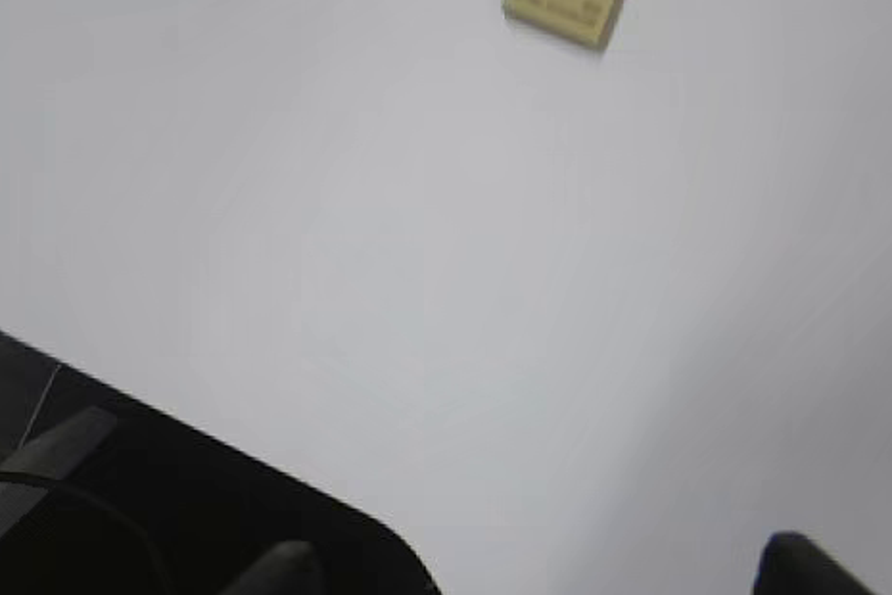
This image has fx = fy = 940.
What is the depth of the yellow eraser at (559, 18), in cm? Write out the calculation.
Actual size ≈ 2.9 cm
Endpoints: (518, 18), (614, 18)
Apparent size = 614 − 518 = 96 px
Depth = focal length × actual size / apparent size = 940 × 2.9 / 96 = 28.4 cm
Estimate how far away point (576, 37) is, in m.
0.288
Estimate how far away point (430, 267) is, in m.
0.309
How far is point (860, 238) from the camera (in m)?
0.302
